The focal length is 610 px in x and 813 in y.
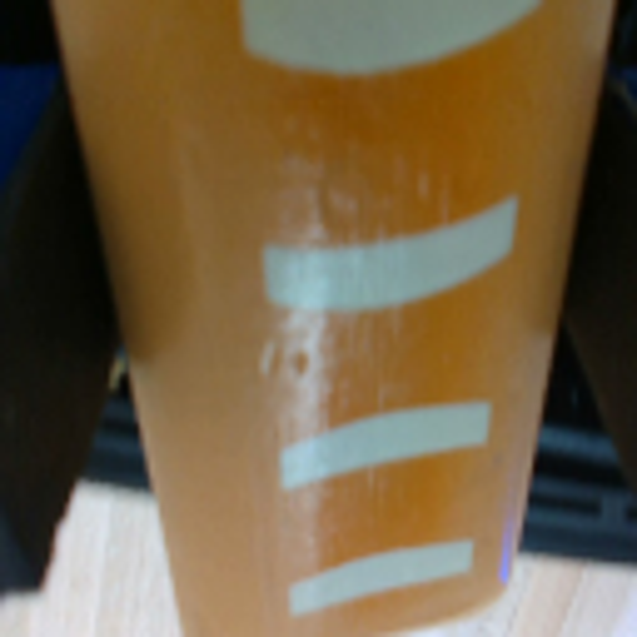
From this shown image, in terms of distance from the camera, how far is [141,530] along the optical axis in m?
0.326

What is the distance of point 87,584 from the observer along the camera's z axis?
33.4cm

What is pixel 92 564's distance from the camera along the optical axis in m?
0.330

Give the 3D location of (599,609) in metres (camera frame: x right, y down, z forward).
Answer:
(0.175, 0.137, 0.387)

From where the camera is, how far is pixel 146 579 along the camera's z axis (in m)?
0.336

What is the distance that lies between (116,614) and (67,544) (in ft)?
0.140

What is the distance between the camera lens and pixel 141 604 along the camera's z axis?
1.119ft

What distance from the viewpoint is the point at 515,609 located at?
380 millimetres

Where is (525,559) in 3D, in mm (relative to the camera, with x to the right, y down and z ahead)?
(122, 108, 367)

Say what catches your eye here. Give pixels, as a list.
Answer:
- bread (350, 325)

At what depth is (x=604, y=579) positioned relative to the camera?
0.380 m

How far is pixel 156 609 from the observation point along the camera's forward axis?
34.3 cm
